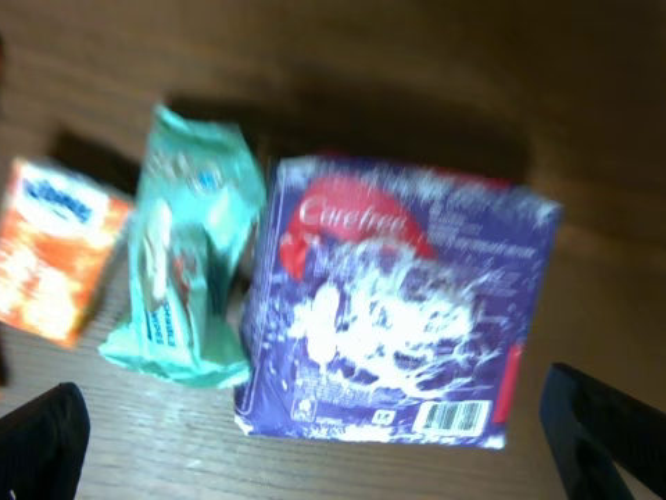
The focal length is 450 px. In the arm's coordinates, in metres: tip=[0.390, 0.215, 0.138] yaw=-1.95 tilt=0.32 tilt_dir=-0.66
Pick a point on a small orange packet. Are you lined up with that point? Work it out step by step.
Small orange packet: at (63, 220)
Spot straight below the gripper: (282, 308)
Gap right in the picture ≈ -0.093 m
Gap up in the picture ≈ 0.035 m
Picture right, in the arm's axes = (cos(yaw), sin(yaw)) = (cos(-1.95), sin(-1.95)) = (-0.370, -0.929)
Picture up, in the arm's axes = (-sin(yaw), cos(yaw)) = (0.929, -0.370)
Move = gap right · picture right + gap up · picture up = -0.093 · (-0.370, -0.929) + 0.035 · (0.929, -0.370) = (0.067, 0.073) m
Target = tip + move = (0.390, 0.215) + (0.067, 0.073) = (0.457, 0.288) m
Distance to move = √(0.067² + 0.073²) = 0.099 m
Lined up (within 0.02 m)? 0.099 ≥ 0.02, so no
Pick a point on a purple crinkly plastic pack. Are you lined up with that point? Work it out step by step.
Purple crinkly plastic pack: at (403, 252)
Spot straight below the gripper: (282, 308)
Gap right in the picture ≈ 0.048 m
Gap up in the picture ≈ 0.023 m
Picture right, in the arm's axes = (cos(yaw), sin(yaw)) = (cos(-1.95), sin(-1.95)) = (-0.370, -0.929)
Picture up, in the arm's axes = (-sin(yaw), cos(yaw)) = (0.929, -0.370)
Move = gap right · picture right + gap up · picture up = 0.048 · (-0.370, -0.929) + 0.023 · (0.929, -0.370) = (0.004, -0.053) m
Target = tip + move = (0.390, 0.215) + (0.004, -0.053) = (0.394, 0.162) m
Distance to move = √(0.004² + (-0.053)²) = 0.053 m
Lined up (within 0.02 m)? 0.053 ≥ 0.02, so no
